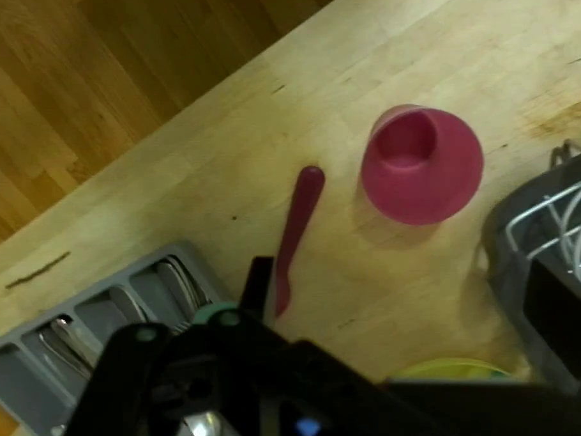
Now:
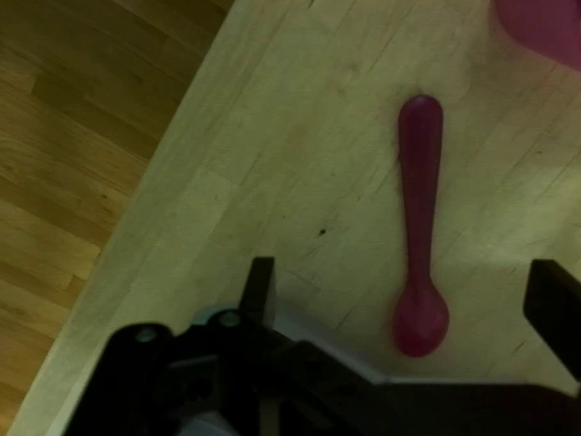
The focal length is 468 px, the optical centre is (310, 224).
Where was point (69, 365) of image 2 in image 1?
[43, 232]
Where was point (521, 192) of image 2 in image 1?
[356, 245]
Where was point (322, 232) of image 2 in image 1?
[234, 218]
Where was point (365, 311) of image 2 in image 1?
[241, 276]
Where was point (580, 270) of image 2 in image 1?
[376, 306]
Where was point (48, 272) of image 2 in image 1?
[23, 158]
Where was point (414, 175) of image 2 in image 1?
[297, 208]
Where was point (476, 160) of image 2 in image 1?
[336, 215]
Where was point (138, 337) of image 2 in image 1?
on the gripper
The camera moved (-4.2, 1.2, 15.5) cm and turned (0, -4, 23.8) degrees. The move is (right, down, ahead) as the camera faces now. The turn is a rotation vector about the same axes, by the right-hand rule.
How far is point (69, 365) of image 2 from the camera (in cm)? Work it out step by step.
Same point in image 1: (43, 232)
Lens distortion: small
Corrected for the turn = (43, 232) rotated by (0, 4, -23.8) degrees = (109, 329)
Shift in x = 109 - 69 = 40 px
Pixels from centre = 109 - 310 = -201 px
Depth = (focal length * move right - pixels from centre * move ahead) / shift = (468 * (-4.2) - (-201) * 15.5) / 40 = (-1965.6 - (-3115.5)) / 40 = 1149.9 / 40 = 28.7 cm
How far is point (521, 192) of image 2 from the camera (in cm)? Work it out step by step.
Same point in image 1: (356, 245)
Lens distortion: small
Corrected for the turn = (356, 245) rotated by (0, 4, -23.8) degrees = (393, 218)
Shift in x = 393 - 521 = -128 px
Pixels from centre = 393 - 310 = 83 px
Depth = (focal length * move right - pixels from centre * move ahead) / shift = (468 * (-4.2) - 83 * 15.5) / (-128) = (-1965.6 - 1286.5) / (-128) = -3252.1 / (-128) = 25.4 cm
